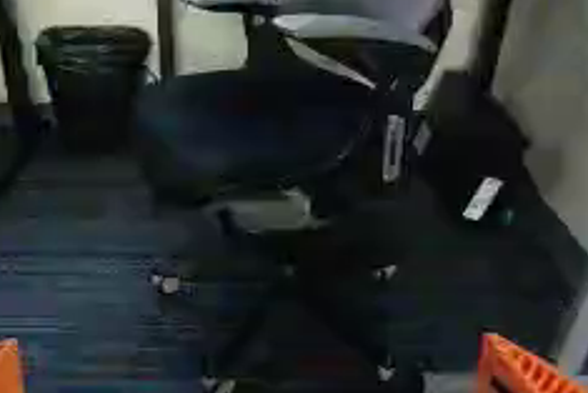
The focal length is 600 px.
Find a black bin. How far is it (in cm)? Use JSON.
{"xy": [93, 68], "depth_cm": 200.9}
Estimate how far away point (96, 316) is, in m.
1.439
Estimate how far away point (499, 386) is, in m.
0.163
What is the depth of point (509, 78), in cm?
205.8
